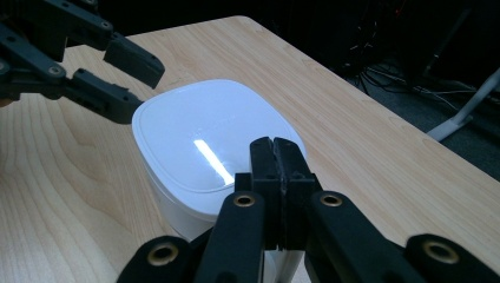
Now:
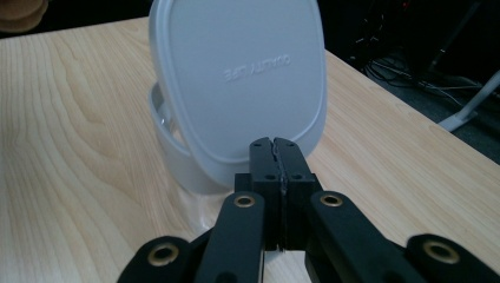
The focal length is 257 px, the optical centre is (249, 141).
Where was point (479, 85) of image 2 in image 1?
[473, 89]
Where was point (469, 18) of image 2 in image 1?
[461, 24]
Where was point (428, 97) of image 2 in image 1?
[424, 102]
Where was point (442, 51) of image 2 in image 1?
[436, 56]
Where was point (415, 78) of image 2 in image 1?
[410, 83]
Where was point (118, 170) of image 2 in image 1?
[108, 195]
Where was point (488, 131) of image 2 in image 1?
[484, 135]
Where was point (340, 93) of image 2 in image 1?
[332, 108]
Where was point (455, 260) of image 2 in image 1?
on the gripper
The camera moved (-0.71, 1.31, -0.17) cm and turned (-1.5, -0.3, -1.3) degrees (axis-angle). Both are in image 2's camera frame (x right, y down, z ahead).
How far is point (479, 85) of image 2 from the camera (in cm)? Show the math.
In image 1: (473, 89)
Lens distortion: small
Corrected for the turn = (473, 89) rotated by (1.5, 0.3, 1.3) degrees = (478, 87)
Parallax in y = 87 - 85 = 2 px, too small to triangulate
Depth by eye ≈ 151.1 cm
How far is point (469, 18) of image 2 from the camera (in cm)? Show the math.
In image 1: (461, 24)
Lens distortion: small
Corrected for the turn = (461, 24) rotated by (1.5, 0.3, 1.3) degrees = (469, 20)
Parallax in y = 20 - 18 = 2 px, too small to triangulate
Depth by eye ≈ 147.9 cm
